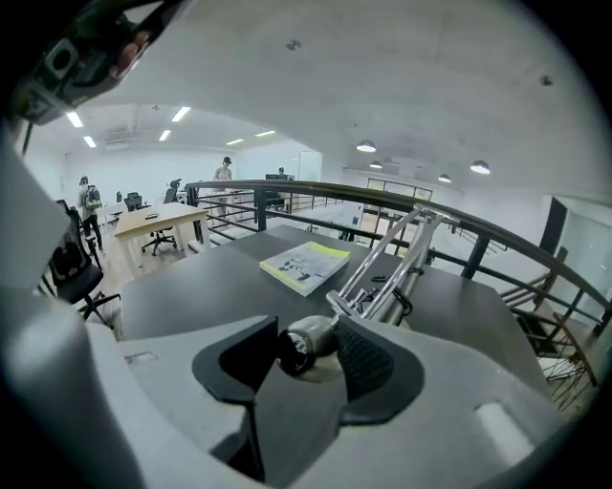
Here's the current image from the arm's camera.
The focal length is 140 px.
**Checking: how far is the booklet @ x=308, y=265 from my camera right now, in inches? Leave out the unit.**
18.2

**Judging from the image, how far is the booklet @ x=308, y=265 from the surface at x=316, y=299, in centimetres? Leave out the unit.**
13.0

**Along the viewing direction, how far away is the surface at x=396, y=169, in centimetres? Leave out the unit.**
567.1

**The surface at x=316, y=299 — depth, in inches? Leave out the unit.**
14.1

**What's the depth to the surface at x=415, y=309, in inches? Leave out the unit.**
12.8

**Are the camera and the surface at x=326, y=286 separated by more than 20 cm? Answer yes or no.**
Yes.

